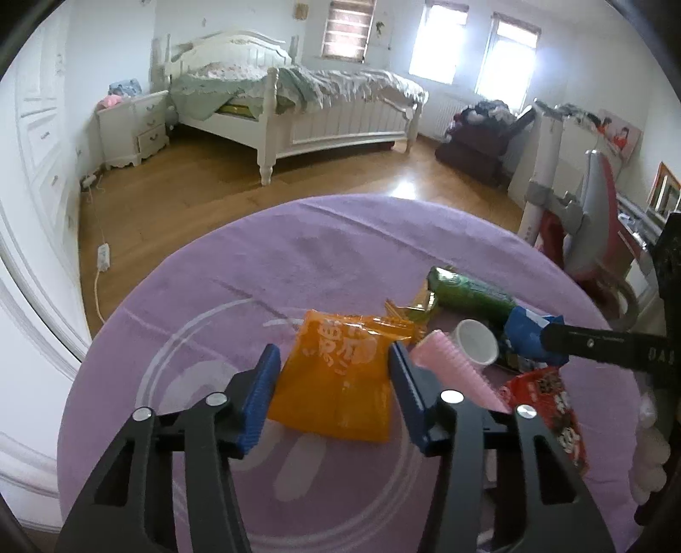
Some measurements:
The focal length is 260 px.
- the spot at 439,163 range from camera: 247.9 cm
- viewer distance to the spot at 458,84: 244.1 cm
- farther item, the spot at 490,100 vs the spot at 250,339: the spot at 490,100
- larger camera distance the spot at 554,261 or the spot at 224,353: the spot at 554,261
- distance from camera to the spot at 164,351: 12.7 cm
